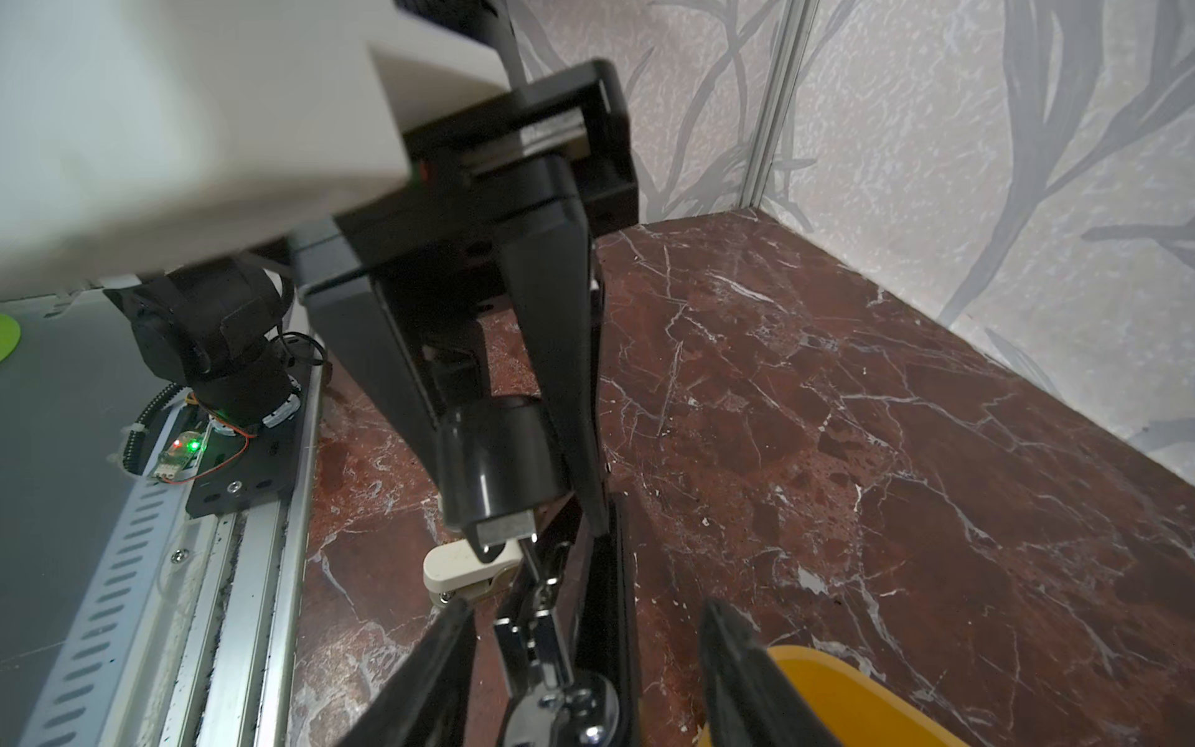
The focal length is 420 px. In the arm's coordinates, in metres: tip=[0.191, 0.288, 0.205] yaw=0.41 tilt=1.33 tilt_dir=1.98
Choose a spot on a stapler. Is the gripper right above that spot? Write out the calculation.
Stapler: at (461, 568)
Going straight down, the gripper lands at: (577, 623)
Offset right in the picture ≈ -0.069 m
Offset up in the picture ≈ 0.088 m
Picture right, in the arm's axes = (cos(yaw), sin(yaw)) = (cos(0.41), sin(0.41)) = (0.917, 0.399)
Picture up, in the arm's axes = (-sin(yaw), cos(yaw)) = (-0.399, 0.917)
Move = offset right × picture right + offset up × picture up = -0.069 × (0.917, 0.399) + 0.088 × (-0.399, 0.917) = (-0.098, 0.053) m
Target = tip + move = (0.191, 0.288) + (-0.098, 0.053) = (0.093, 0.341) m
Distance to move = √((-0.098)² + 0.053²) = 0.111 m
Lined up (within 0.02 m)? 0.111 ≥ 0.02, so no
